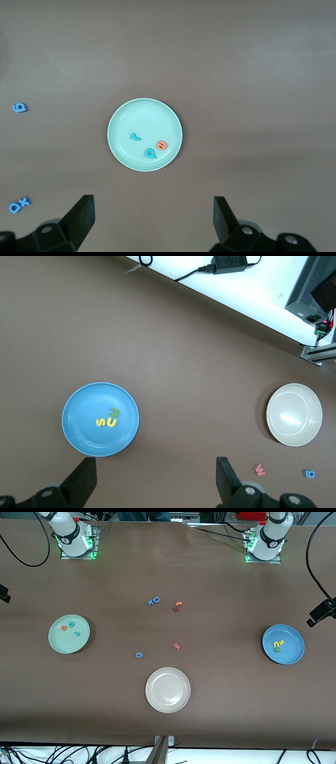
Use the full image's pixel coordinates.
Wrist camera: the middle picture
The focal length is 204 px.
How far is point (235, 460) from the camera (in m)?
0.625
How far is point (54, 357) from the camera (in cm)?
55.3
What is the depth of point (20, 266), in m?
0.549
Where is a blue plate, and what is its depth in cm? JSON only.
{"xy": [87, 437], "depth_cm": 55.0}
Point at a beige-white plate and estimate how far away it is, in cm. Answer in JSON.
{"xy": [286, 431], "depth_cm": 64.9}
